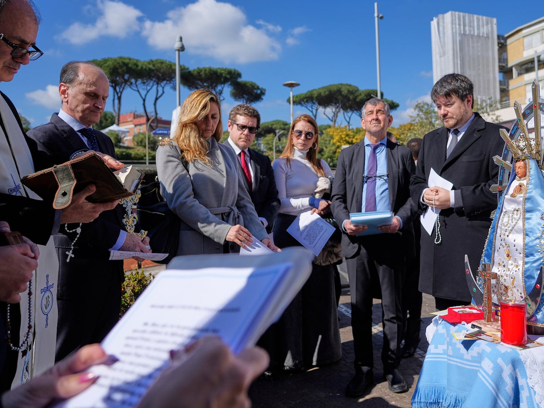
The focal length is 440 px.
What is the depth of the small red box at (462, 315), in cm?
232.8
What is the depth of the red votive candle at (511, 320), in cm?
200.0
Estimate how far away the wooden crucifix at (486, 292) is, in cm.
223.8
